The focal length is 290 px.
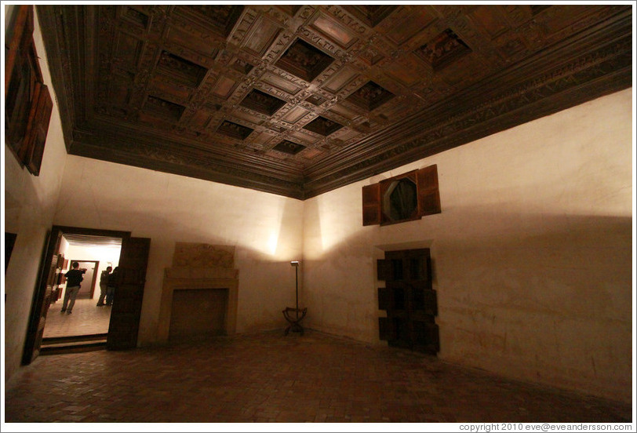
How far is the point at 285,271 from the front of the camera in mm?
9141

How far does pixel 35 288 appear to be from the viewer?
5.32 meters

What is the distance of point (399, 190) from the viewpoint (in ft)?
23.5

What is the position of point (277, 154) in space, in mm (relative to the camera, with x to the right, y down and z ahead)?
(-1206, -1804, 8617)

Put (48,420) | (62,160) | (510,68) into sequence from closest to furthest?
(48,420) → (510,68) → (62,160)

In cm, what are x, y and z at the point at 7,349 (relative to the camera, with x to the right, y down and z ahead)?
(-440, 188, 416)

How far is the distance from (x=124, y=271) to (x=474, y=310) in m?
7.24

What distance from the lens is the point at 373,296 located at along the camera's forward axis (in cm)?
721

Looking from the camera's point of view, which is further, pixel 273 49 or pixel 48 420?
pixel 273 49

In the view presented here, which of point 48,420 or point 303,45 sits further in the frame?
point 303,45

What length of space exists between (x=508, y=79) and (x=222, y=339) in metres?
8.25

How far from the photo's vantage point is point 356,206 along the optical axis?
26.5ft

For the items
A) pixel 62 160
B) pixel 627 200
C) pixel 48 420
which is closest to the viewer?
pixel 48 420

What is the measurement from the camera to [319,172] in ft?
30.3

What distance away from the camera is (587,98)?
14.9 ft

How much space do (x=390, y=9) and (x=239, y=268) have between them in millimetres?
6820

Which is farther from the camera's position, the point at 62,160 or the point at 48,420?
the point at 62,160

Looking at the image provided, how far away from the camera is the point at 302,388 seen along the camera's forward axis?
4.22 metres

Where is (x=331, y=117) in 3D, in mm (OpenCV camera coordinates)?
(292, -2236, 6629)

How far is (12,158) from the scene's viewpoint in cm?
301

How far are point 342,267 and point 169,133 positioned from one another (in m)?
5.64

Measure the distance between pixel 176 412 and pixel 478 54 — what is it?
6596 millimetres

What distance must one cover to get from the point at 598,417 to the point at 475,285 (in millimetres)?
2254
